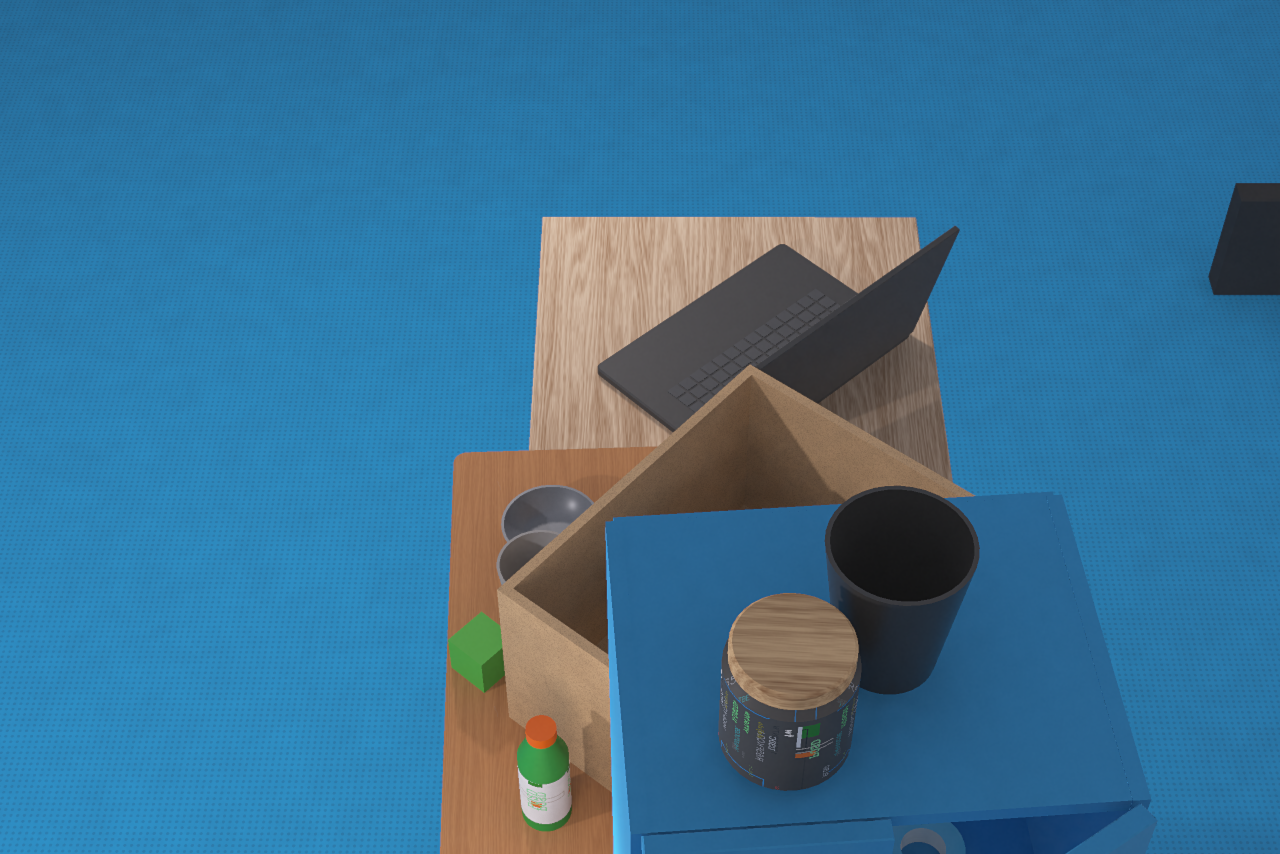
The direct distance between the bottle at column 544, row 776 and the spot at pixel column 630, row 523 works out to 0.7 m.
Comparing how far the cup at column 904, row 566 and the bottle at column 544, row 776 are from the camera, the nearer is the cup.
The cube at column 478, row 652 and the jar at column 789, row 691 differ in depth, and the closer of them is the jar.
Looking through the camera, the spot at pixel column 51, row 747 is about 3.0 m away.
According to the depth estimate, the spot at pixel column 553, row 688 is 1.9 m from the camera.
